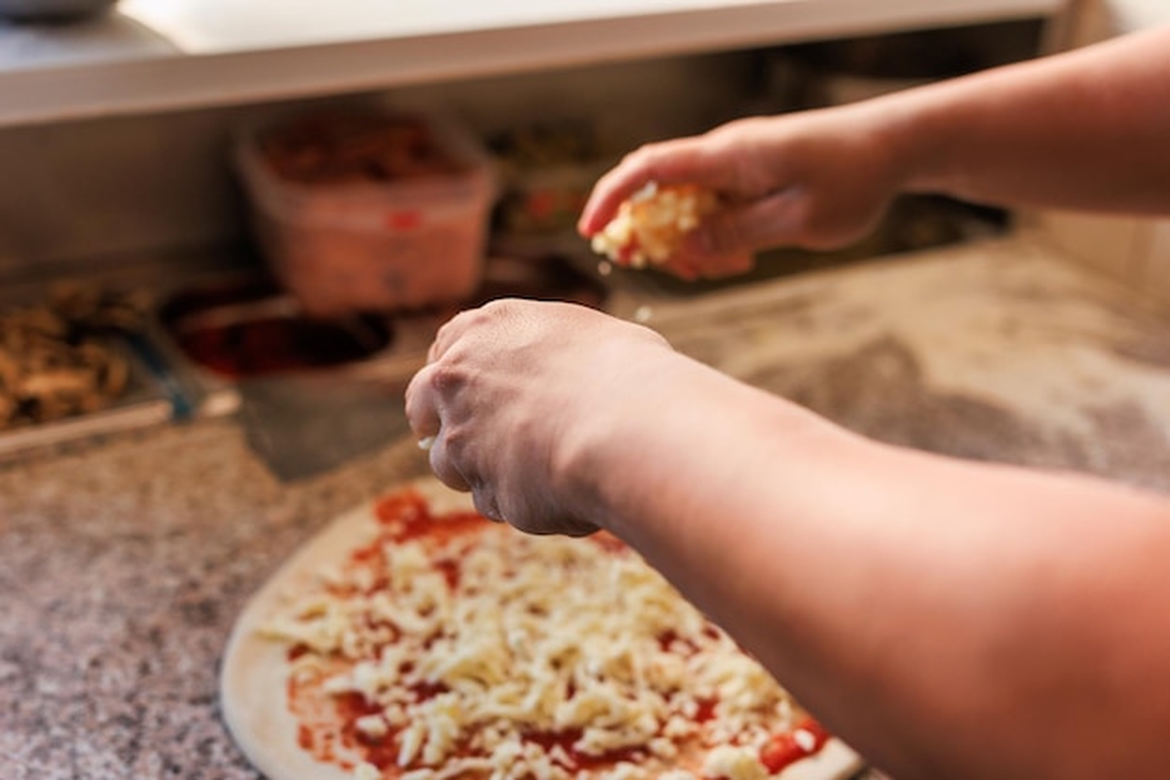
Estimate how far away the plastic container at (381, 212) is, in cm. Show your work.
Edge pixels: (240, 178), (496, 178)
Physical span ≈ 25.3 cm
Span in pixels = 496 - 240 = 256 px
Focal length ≈ 1260 px
Distance = focal length × physical span / span in pixels = 1260 × 25.3 / 256 = 124.5 cm
